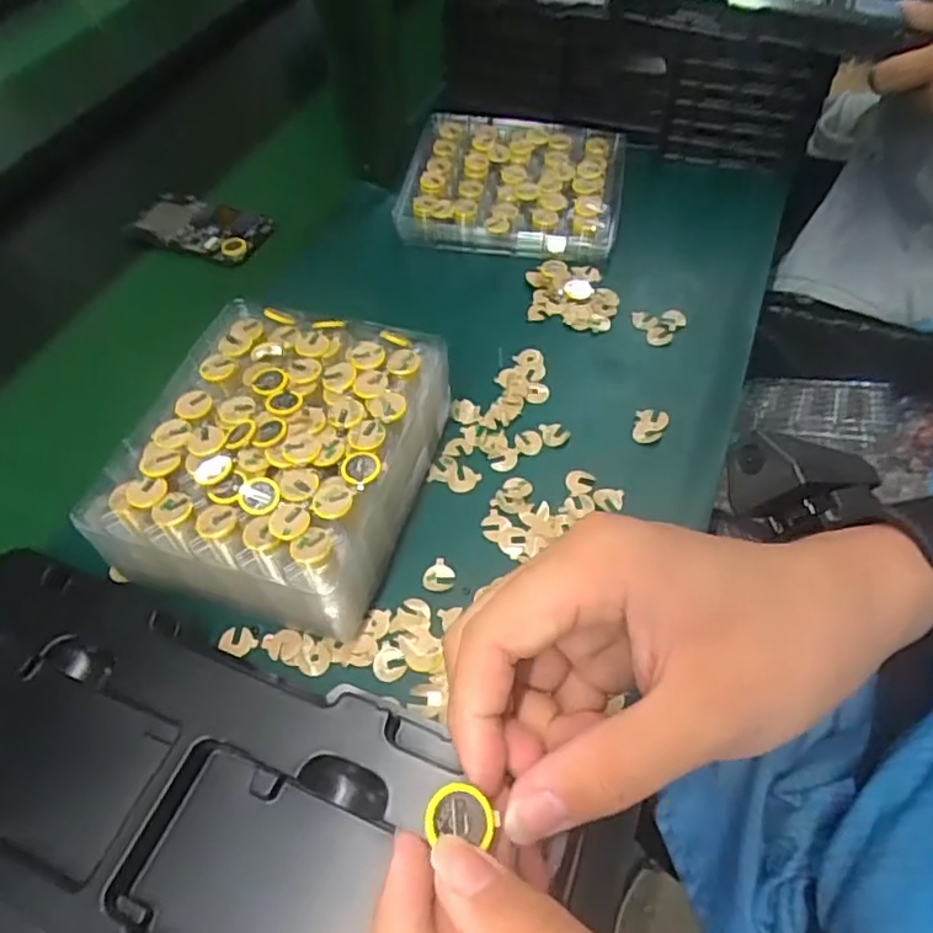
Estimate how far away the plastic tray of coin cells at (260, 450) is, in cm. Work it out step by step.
Edges: (80, 498), (381, 586)
True size ≈ 17.9 cm
Apparent size = √((381 − 80)² + (586 − 498)²) = 314 px
Focal length ≈ 690 px
Distance from the camera = focal length × true size / apparent size = 690 × 17.9 / 314 = 39.3 cm
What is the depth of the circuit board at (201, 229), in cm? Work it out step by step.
Edges: (141, 212), (264, 242)
True size ≈ 10.8 cm
Apparent size = √((264 − 141)² + (242 − 212)²) = 127 px
Distance from the camera = focal length × true size / apparent size = 690 × 10.8 / 127 = 58.7 cm
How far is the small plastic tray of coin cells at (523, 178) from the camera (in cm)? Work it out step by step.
Edges: (405, 176), (621, 196)
True size ≈ 18.0 cm
Apparent size = √((621 − 405)² + (196 − 176)²) = 217 px
Distance from the camera = focal length × true size / apparent size = 690 × 18.0 / 217 = 57.2 cm
